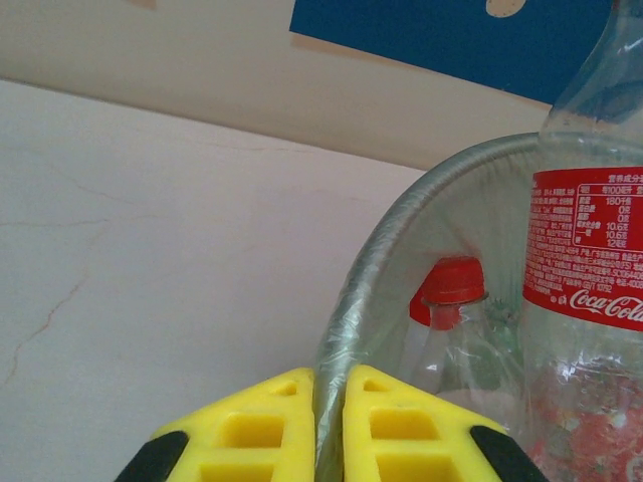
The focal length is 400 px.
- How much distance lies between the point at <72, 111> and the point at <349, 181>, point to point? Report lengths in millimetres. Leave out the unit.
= 320
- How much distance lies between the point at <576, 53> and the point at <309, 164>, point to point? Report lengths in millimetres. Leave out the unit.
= 307
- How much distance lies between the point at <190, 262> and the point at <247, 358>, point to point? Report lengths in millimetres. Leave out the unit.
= 109
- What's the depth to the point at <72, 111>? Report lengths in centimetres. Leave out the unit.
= 43.0
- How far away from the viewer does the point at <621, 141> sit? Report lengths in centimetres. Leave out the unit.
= 13.2
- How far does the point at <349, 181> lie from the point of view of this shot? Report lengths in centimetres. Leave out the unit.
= 48.9
